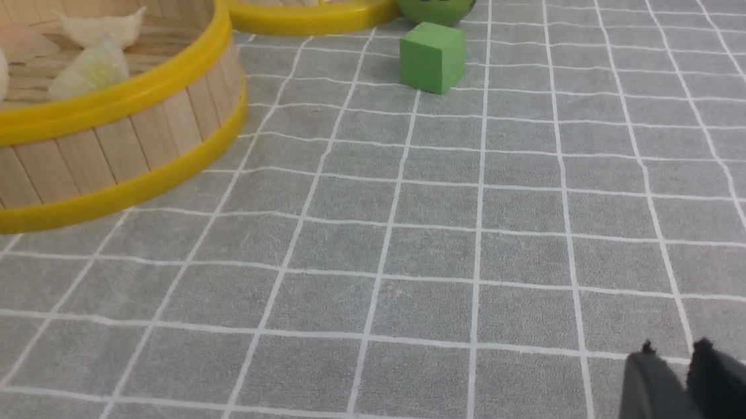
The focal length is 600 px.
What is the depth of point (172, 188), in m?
0.359
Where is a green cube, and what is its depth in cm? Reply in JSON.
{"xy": [433, 56], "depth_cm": 42.3}
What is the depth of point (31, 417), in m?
0.248
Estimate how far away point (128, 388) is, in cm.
25.8
